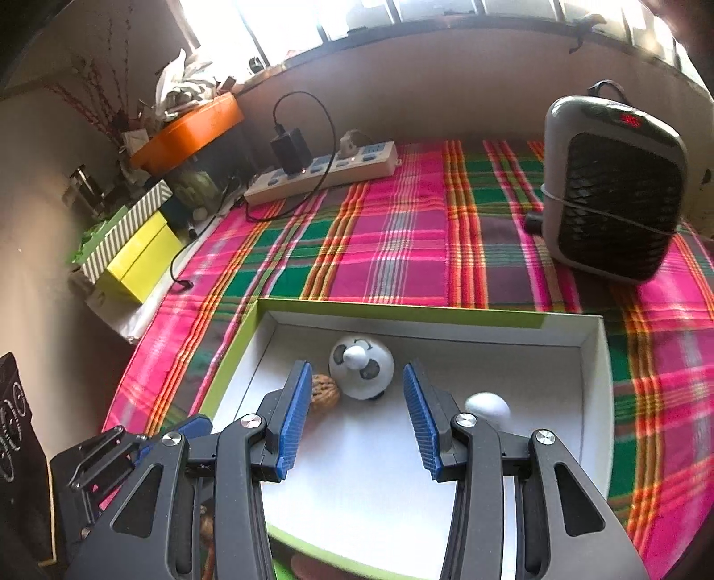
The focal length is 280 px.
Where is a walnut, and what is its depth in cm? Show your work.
Position in the image: (325, 395)
Edges: (324, 410), (327, 375)
Span in the image = √((327 - 324)² + (410 - 375)²) = 35 px
True span ≈ 2.1 cm
Depth = focal length × true span / span in the image = 280 × 2.1 / 35 = 16.8 cm
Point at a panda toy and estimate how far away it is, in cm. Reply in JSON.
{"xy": [362, 373], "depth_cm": 16.0}
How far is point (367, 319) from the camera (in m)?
0.183
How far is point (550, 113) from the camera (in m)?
0.111
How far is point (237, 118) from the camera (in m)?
0.439
